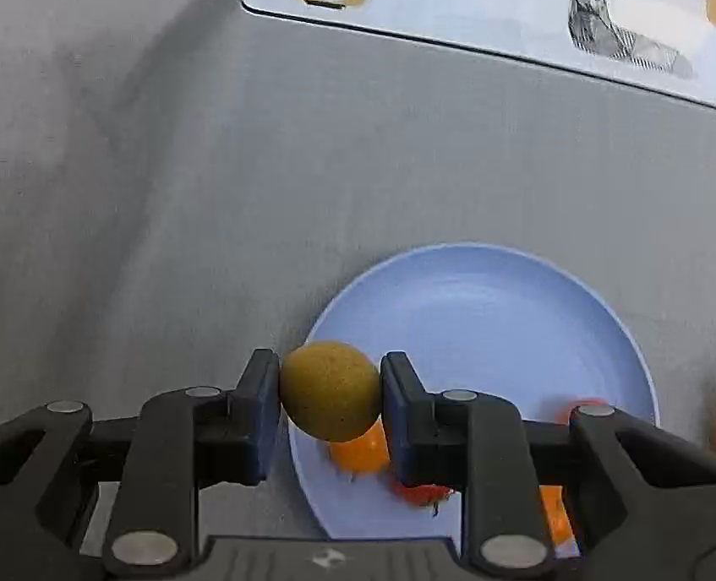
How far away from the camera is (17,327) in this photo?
0.809ft

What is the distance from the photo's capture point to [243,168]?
1.269ft

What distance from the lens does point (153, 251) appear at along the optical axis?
35.1 cm

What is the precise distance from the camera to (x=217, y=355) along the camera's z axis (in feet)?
1.07

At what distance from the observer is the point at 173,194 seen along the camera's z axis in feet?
1.21

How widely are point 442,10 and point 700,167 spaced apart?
0.802 feet

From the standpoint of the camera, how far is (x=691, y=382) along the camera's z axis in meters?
0.34

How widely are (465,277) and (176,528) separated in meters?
0.29

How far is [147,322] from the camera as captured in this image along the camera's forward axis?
0.33 meters

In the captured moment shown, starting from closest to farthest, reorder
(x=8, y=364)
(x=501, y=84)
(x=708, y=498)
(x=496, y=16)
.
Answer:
(x=708, y=498) → (x=8, y=364) → (x=501, y=84) → (x=496, y=16)

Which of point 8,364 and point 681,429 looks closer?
point 8,364

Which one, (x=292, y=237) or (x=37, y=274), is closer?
(x=37, y=274)

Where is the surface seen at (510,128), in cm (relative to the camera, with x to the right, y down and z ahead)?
(10.8, -11.2, 42.4)

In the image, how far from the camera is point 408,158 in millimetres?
403

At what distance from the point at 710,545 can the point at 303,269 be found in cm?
30.9

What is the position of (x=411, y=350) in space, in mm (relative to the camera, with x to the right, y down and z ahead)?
(28, 32, 333)
